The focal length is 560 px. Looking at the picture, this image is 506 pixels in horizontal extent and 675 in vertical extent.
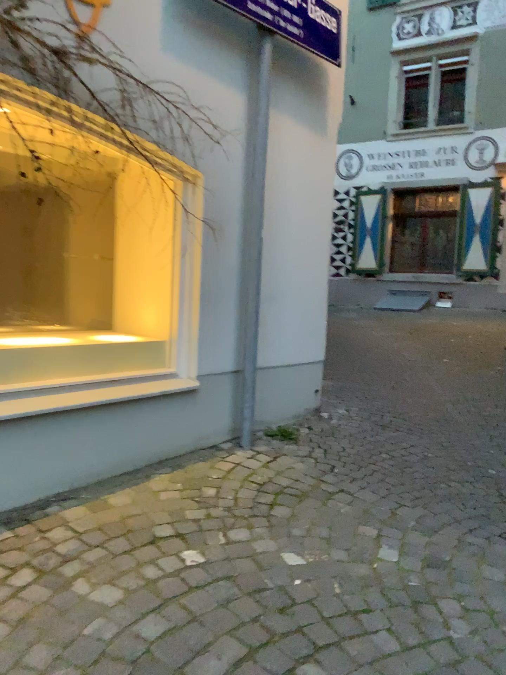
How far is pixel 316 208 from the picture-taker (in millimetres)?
3729

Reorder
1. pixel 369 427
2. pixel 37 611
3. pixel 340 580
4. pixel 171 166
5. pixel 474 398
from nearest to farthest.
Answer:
pixel 37 611, pixel 340 580, pixel 171 166, pixel 369 427, pixel 474 398

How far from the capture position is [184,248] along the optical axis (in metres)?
2.90

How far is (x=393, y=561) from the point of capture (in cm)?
219

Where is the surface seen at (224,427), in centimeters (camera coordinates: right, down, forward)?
(-17, 58, 334)

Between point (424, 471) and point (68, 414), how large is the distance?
1961 millimetres

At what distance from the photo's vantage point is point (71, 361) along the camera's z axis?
2.77 m

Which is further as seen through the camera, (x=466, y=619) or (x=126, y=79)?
(x=126, y=79)

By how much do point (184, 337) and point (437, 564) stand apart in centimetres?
168

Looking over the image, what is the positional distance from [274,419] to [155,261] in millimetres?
1330

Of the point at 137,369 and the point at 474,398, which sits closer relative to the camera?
the point at 137,369

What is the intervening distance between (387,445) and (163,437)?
1470 millimetres

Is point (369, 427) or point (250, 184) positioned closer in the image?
point (250, 184)

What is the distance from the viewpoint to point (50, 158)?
7.54 ft

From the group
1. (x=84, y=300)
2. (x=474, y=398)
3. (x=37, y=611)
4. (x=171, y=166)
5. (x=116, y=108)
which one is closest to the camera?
(x=37, y=611)

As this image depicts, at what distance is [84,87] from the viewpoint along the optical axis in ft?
7.43

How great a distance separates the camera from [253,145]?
311 centimetres

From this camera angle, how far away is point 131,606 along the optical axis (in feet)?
5.92

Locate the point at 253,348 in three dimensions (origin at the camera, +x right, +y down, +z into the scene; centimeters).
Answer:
(1, 11, 342)

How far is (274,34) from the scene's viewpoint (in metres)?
3.11

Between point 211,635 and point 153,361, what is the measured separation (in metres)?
1.61

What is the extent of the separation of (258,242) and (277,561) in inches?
70.0

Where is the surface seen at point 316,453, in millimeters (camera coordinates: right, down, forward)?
(380, 730, 3305)
